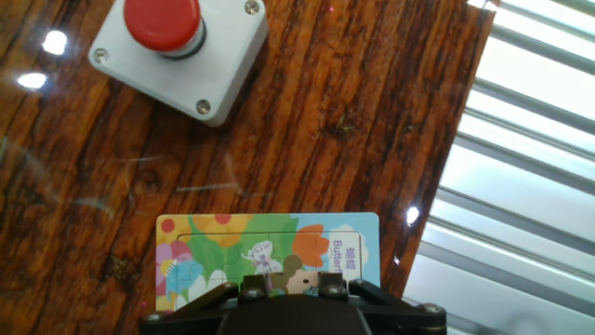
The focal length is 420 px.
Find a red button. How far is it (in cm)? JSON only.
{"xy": [162, 21], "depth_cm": 18.8}
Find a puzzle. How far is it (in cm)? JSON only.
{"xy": [218, 247], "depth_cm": 28.0}
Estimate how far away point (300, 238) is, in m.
0.281
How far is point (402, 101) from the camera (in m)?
0.290
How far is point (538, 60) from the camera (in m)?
0.295
